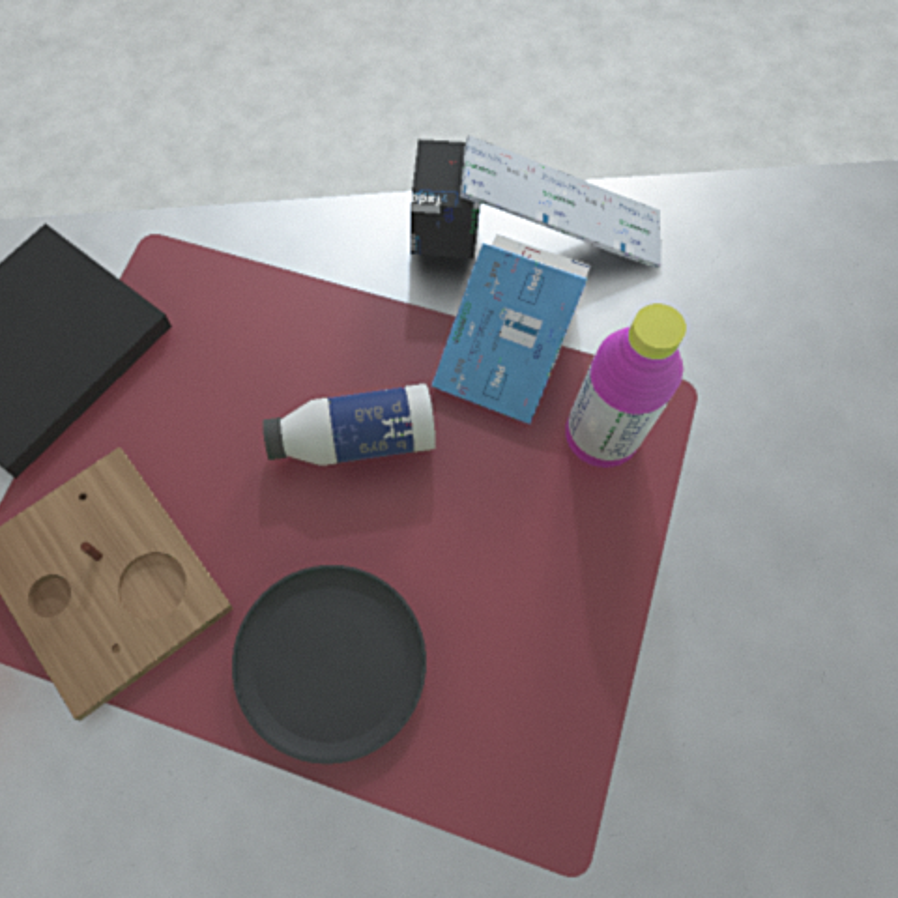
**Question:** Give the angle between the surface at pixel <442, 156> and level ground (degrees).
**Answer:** about 0 deg

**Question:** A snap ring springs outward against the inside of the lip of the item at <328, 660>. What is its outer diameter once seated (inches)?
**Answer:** about 5 in

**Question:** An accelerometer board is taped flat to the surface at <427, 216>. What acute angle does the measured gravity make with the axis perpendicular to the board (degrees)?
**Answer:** about 90 deg

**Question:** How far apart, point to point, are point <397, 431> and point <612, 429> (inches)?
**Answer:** about 6 in

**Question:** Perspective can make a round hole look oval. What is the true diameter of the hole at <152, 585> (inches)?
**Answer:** about 2 in

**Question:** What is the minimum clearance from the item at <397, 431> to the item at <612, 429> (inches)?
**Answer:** about 4 in

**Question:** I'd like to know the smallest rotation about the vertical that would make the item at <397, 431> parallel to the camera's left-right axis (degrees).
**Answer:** about 10 deg

